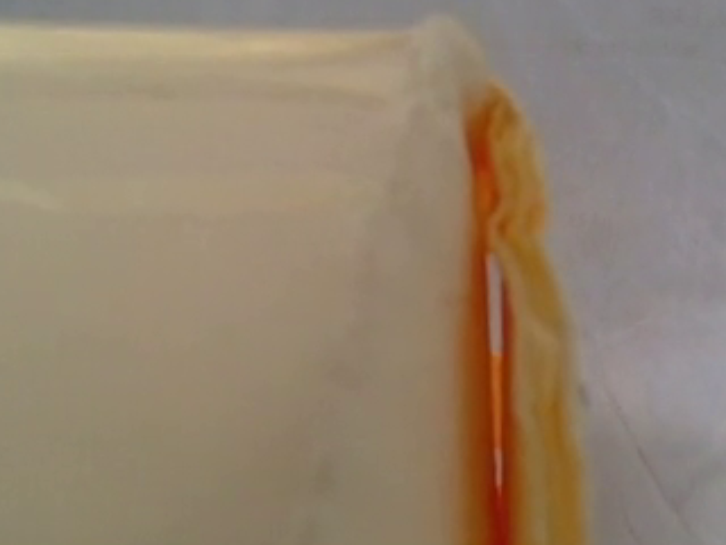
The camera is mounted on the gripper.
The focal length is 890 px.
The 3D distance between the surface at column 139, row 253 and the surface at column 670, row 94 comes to 11cm.
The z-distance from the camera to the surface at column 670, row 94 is 18cm.
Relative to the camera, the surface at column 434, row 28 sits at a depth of 19cm.
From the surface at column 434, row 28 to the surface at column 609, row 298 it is 7cm.
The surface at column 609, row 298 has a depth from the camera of 19cm.
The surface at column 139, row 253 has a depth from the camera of 17cm.
